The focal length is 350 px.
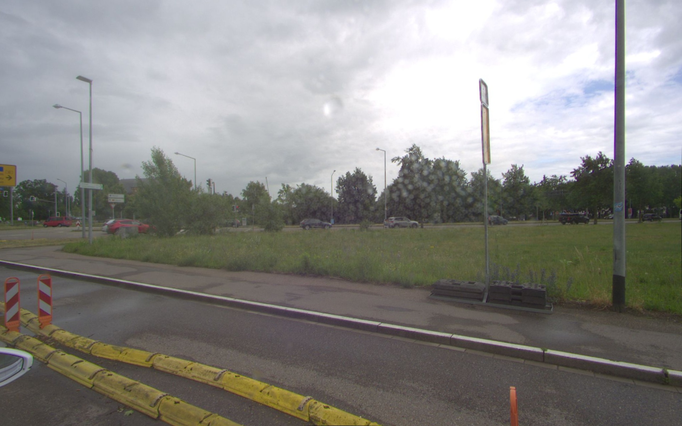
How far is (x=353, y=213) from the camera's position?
2988 inches

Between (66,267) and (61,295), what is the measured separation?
15.2 ft

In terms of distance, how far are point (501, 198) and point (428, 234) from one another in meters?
59.3

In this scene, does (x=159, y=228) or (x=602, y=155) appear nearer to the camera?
(x=159, y=228)

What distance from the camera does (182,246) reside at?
49.8ft

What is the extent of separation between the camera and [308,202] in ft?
221

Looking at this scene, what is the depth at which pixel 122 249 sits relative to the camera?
1407cm

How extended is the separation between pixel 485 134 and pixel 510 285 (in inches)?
93.5

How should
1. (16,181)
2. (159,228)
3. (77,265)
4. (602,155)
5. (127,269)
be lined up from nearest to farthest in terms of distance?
1. (127,269)
2. (77,265)
3. (16,181)
4. (159,228)
5. (602,155)

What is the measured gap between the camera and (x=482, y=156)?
17.9 ft

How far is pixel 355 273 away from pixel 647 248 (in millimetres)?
15029

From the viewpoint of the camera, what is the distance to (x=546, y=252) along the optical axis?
14264 mm

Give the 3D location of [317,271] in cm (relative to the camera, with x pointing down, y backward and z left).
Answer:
(119, -839, 58)

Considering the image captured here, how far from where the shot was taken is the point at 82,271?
9.93 m

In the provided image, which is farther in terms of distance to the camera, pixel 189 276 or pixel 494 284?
pixel 189 276

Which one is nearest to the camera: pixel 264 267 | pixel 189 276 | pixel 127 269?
pixel 189 276

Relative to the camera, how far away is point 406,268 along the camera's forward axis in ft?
27.5

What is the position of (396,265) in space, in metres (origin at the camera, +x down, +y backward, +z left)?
(1.05, -8.31, -1.33)

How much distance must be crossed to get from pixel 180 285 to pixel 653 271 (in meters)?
11.3

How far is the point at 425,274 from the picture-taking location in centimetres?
686

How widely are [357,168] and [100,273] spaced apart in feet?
201

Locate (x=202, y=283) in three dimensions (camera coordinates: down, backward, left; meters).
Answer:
(1.39, -7.91, 3.15)

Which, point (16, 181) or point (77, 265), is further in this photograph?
point (16, 181)
